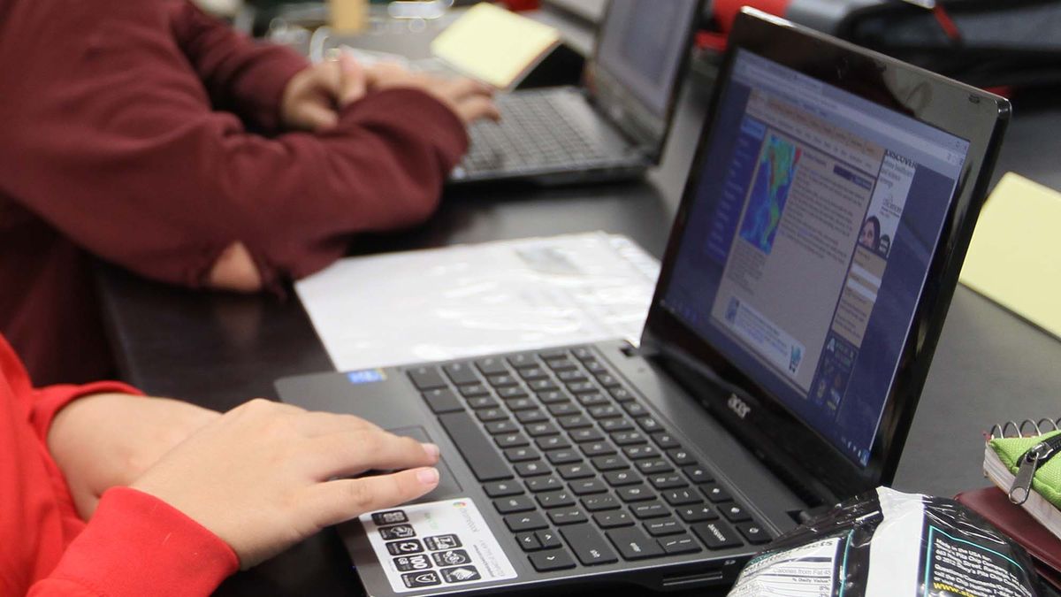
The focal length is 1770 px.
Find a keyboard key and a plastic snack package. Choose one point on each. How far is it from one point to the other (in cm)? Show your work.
Keyboard key: pixel (474, 447), depth ≈ 85.2 cm
Plastic snack package: pixel (892, 554), depth ≈ 65.3 cm
Difference in the image plane ≈ 16.2 cm
Depth difference = 85.2 − 65.3 = 19.9 cm
Straight-line distance = √(difference in the image plane² + depth difference²) = √(16.2² + 19.9²) = 25.7 cm
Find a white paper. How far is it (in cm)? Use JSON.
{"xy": [479, 299], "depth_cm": 106.1}
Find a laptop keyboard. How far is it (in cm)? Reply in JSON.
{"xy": [578, 463], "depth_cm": 83.8}
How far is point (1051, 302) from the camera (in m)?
0.983
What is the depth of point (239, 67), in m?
1.367
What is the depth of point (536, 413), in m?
0.885
